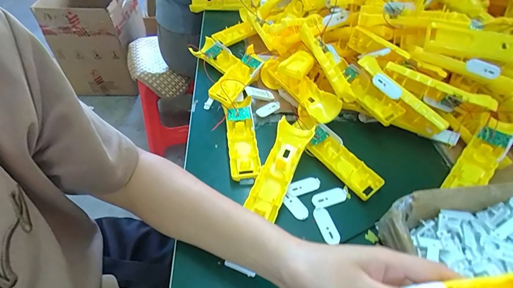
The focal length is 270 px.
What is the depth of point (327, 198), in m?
0.368
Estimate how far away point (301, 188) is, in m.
0.377
